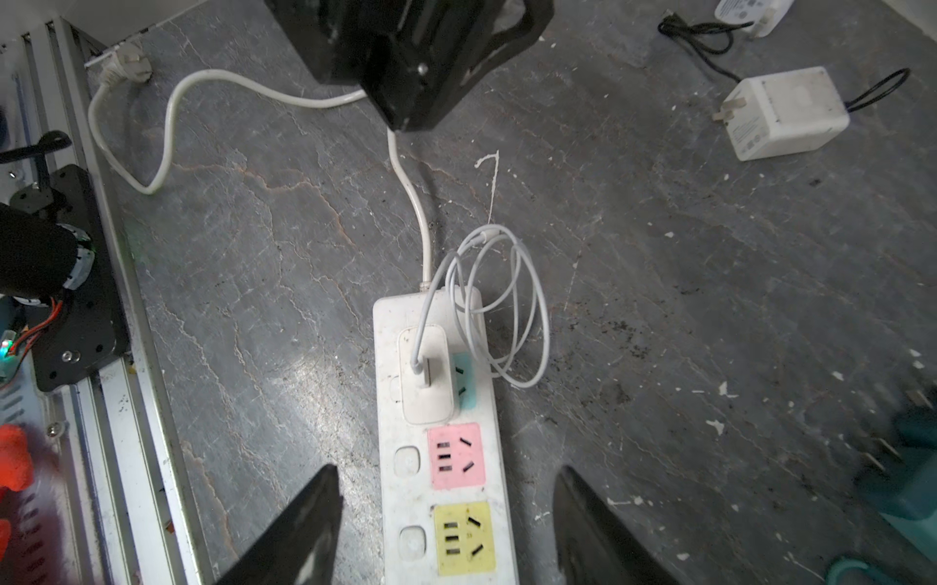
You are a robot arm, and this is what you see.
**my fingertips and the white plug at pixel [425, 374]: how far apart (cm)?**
about 6.4 centimeters

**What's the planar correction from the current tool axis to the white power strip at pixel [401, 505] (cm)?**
left: 2.7 centimeters / down: 11.4 centimeters

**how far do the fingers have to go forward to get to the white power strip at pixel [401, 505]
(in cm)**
about 6.4 centimeters

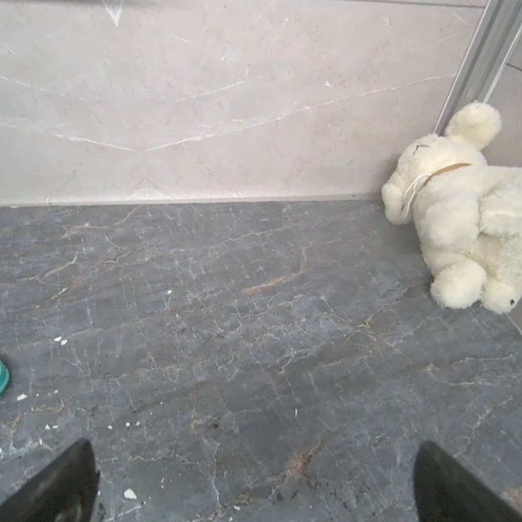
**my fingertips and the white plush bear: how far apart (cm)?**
about 32.2 centimeters

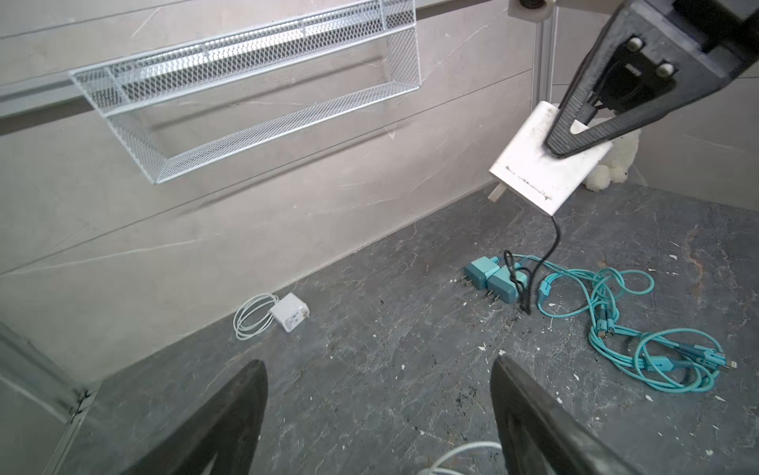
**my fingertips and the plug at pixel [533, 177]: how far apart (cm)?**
about 16.5 centimeters

